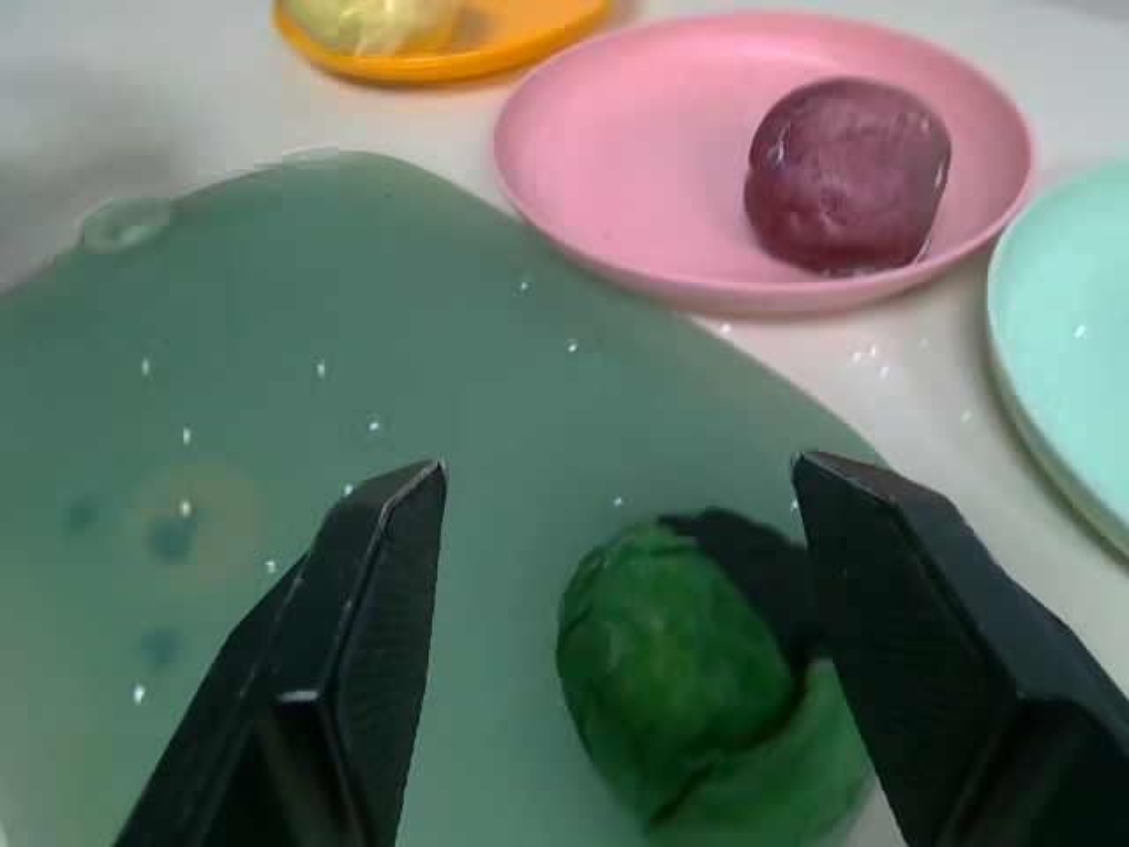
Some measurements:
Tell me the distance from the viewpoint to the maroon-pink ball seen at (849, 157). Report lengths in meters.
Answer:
0.203 m.
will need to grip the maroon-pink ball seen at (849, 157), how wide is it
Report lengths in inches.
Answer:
2.3 in.
